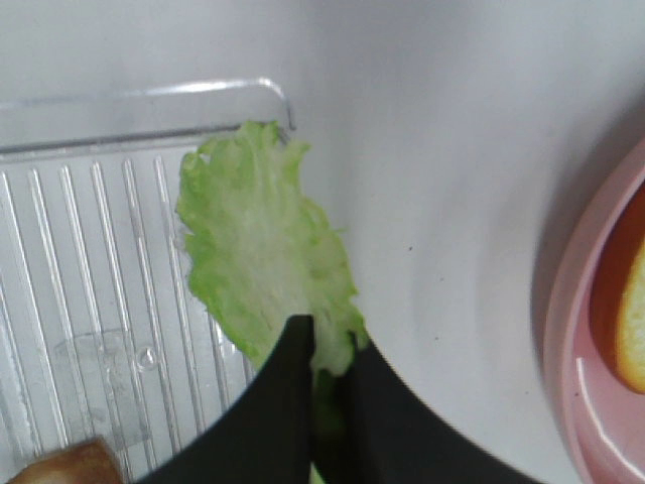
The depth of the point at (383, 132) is 184 millimetres.
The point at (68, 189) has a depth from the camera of 181 millimetres.
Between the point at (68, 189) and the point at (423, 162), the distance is 131 millimetres.
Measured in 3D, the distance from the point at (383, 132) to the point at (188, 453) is 140 millimetres.
